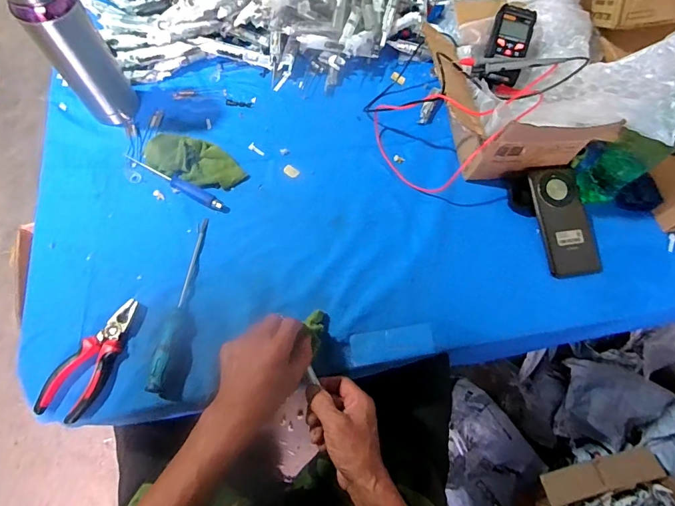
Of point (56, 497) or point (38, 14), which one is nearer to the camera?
point (38, 14)

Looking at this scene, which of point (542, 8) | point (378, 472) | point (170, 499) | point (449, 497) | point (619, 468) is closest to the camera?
point (170, 499)

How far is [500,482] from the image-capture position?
102.0 centimetres

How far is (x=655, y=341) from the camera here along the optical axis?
0.83m

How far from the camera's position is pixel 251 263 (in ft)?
1.84

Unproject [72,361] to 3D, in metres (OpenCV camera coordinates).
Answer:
(-0.334, 0.137, 0.487)

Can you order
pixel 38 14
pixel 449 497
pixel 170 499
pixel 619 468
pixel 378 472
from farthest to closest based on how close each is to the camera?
pixel 449 497 → pixel 619 468 → pixel 38 14 → pixel 378 472 → pixel 170 499

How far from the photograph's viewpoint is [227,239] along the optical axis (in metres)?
0.57

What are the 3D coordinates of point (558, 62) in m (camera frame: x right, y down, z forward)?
(0.317, -0.274, 0.552)

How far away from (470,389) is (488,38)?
0.87 m

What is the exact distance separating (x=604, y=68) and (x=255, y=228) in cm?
50.5

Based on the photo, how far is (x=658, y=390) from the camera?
2.806 ft

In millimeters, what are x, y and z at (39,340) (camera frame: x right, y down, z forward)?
(-397, 117, 515)

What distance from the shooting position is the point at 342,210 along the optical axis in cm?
59.3

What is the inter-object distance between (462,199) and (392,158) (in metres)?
0.13

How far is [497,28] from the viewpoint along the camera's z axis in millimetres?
588

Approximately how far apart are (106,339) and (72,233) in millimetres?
183

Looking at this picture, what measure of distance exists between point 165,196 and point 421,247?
402 mm

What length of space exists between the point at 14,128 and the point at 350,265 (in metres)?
1.53

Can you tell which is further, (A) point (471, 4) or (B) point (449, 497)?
(B) point (449, 497)

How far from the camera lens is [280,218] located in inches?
23.08

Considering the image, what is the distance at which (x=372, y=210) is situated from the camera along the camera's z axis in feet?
1.95

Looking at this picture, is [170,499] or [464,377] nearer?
[170,499]
